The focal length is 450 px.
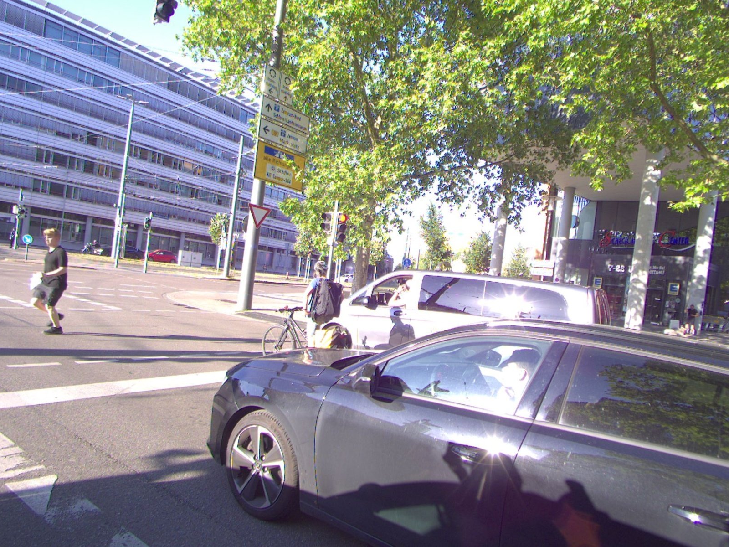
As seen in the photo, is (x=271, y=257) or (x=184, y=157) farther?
(x=271, y=257)

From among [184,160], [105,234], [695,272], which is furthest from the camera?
[184,160]

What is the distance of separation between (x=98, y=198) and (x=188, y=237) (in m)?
13.4

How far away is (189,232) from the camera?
219 feet

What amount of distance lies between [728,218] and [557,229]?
39.9 feet

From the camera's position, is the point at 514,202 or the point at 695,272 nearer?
the point at 514,202

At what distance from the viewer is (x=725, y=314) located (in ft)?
103

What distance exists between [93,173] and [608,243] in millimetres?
57296

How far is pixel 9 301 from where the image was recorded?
35.8 ft

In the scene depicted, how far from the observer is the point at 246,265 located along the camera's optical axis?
2993 inches

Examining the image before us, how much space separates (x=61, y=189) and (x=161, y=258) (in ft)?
45.5

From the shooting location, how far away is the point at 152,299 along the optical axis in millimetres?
15649

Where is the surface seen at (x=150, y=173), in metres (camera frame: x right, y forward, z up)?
(-28.02, 61.37, 12.63)

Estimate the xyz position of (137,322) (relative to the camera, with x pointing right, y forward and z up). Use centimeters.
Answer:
(-494, 1011, -104)

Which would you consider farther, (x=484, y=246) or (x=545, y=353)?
(x=484, y=246)

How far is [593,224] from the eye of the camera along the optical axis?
3843 centimetres

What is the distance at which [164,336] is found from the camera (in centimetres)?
889

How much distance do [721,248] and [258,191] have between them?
2490 inches

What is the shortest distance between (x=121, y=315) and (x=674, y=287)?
107ft

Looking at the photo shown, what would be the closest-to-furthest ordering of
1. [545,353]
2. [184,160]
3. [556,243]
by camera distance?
[545,353]
[556,243]
[184,160]

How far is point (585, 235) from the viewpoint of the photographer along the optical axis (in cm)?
3877

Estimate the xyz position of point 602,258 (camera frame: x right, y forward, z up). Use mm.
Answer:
(18433, 33744, 1142)

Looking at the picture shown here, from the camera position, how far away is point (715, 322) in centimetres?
2914
